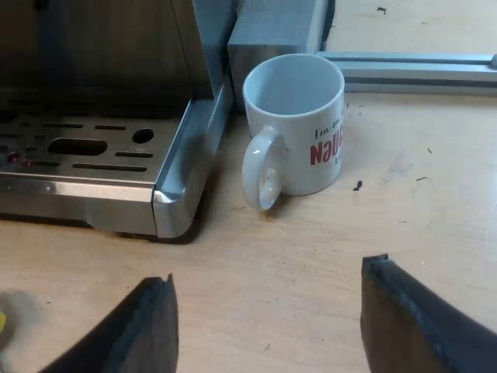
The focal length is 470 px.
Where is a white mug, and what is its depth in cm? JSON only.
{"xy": [300, 123], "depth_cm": 36.0}
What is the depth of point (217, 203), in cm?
43.2
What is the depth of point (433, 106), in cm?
48.0
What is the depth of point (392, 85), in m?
0.497
